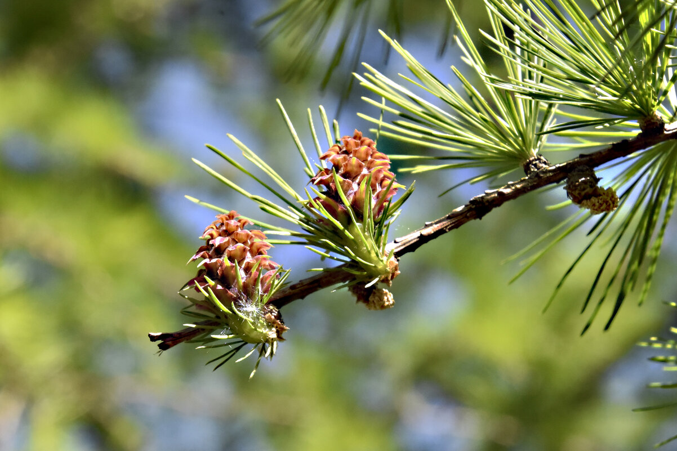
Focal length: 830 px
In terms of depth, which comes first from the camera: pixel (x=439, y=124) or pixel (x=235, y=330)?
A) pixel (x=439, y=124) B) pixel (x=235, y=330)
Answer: B) pixel (x=235, y=330)
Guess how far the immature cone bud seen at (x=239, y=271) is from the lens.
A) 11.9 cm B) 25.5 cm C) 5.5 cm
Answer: A) 11.9 cm
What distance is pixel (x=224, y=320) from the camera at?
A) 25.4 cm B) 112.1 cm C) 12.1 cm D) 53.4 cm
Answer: C) 12.1 cm
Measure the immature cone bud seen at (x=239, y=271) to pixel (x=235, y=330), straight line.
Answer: 0.9 cm
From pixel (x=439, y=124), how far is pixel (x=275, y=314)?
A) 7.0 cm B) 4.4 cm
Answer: B) 4.4 cm
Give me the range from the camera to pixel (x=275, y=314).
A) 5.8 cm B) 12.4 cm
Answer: B) 12.4 cm
